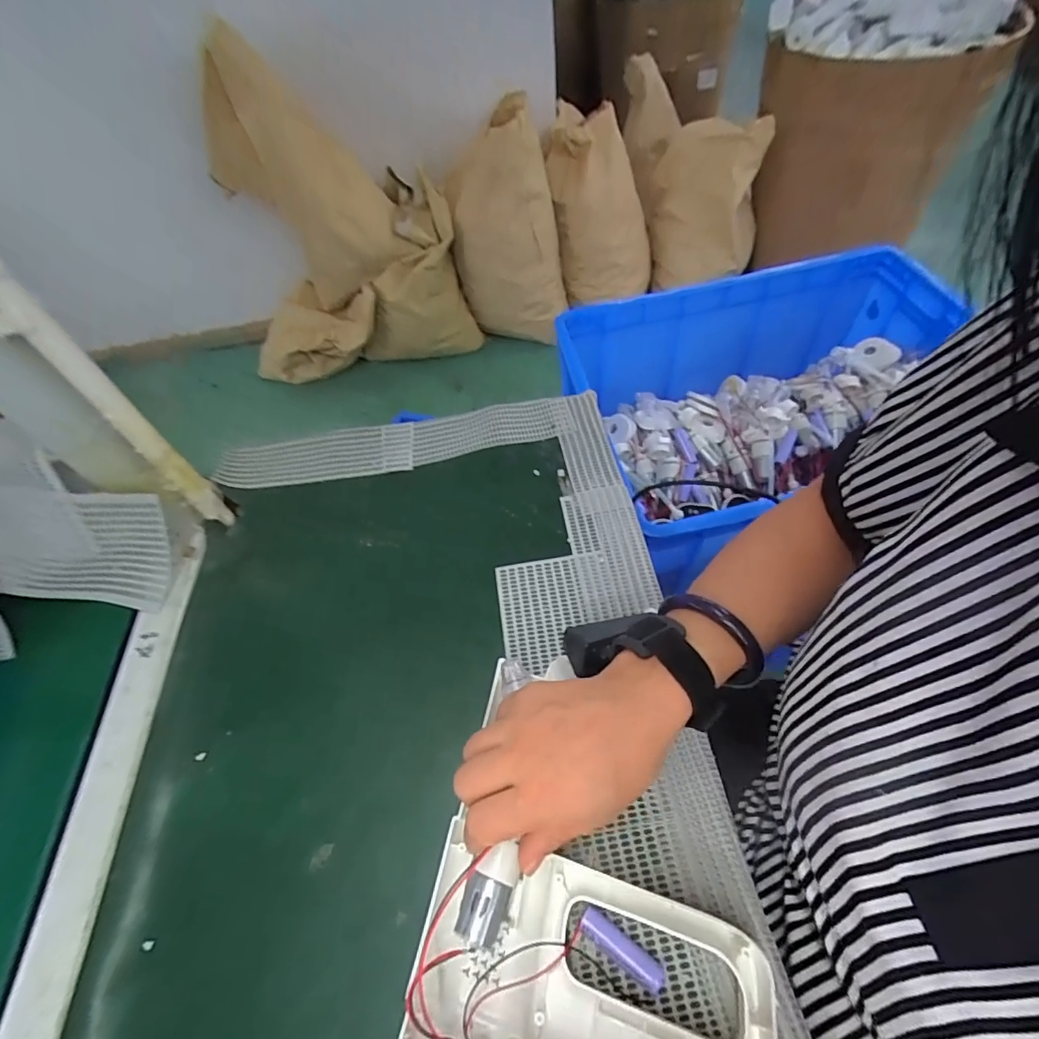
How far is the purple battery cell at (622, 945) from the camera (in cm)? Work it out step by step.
Edges: (582, 915), (664, 987)
True size ≈ 6.2 cm
Size in the image = √((664 − 582)² + (987 − 915)²) = 109 px
Focal length ≈ 500 px
Distance from the camera = focal length × true size ÷ size in the image = 500 × 6.2 ÷ 109 = 28.4 cm
